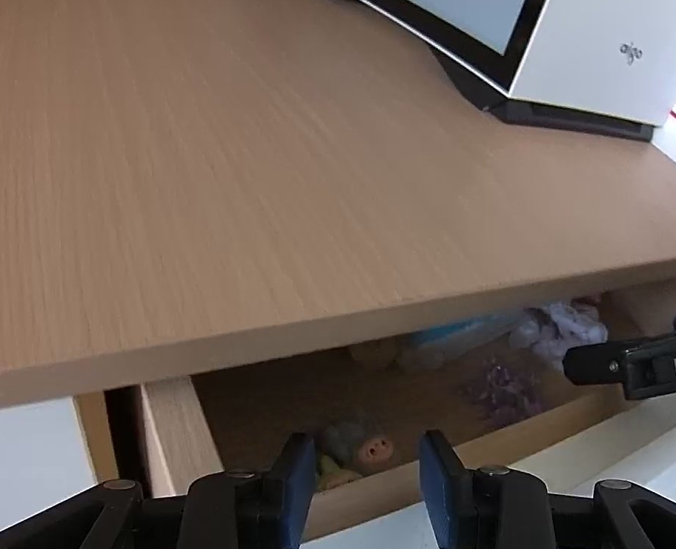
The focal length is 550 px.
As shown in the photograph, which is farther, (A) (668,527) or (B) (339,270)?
(B) (339,270)

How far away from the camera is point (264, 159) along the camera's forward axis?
9.03 inches

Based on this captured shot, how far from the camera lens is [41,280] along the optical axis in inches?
5.85

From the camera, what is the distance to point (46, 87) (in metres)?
0.24

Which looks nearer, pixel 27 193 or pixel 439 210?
pixel 27 193

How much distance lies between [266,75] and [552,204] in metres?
0.17

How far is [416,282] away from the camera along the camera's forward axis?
19.1 centimetres

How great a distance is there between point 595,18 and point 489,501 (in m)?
0.33

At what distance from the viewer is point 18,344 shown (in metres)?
0.13

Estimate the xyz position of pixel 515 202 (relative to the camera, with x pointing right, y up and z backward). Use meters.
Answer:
(0.085, 0.036, -0.259)

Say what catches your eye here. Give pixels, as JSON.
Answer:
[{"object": "pig", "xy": [376, 452]}]

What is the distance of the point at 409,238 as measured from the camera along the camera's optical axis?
0.21 metres

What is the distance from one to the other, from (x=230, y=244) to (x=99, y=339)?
0.06 m

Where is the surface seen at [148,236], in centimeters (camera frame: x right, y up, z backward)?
(-6.2, 1.3, -17.5)

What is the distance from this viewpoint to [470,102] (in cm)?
35.4

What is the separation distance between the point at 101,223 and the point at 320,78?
0.19 metres

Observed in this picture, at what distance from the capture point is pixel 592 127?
0.38 m

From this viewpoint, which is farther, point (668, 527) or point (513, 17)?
point (513, 17)
